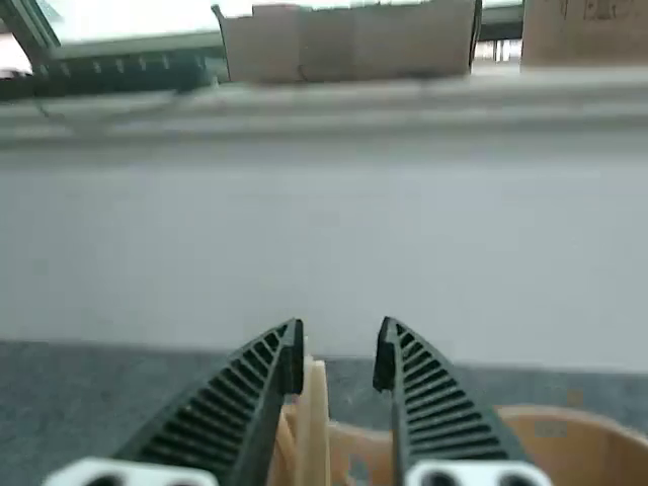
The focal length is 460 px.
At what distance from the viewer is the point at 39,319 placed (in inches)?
20.49

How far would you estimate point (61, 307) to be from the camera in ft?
1.668

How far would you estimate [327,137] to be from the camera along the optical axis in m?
0.377

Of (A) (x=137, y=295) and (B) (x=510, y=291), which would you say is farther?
(A) (x=137, y=295)

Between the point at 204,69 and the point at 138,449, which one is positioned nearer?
the point at 138,449

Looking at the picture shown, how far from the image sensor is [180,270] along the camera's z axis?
0.462m

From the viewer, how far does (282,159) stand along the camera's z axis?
394mm

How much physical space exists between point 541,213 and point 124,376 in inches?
16.72

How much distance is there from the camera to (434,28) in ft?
1.008

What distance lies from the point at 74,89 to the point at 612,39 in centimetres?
42.9

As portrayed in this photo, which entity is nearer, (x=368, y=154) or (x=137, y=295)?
(x=368, y=154)

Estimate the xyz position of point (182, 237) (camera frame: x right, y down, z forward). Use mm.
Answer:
(-149, -6, 446)

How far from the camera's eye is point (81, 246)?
0.470 m

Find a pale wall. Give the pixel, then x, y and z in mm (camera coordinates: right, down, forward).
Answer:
[324, 233], at (-10, -9, 416)

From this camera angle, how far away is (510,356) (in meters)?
0.429

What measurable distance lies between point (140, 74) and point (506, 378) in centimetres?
41.0

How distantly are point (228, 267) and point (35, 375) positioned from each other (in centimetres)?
23.5

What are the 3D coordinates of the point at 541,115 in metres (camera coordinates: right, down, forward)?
(0.146, -0.091, 0.326)
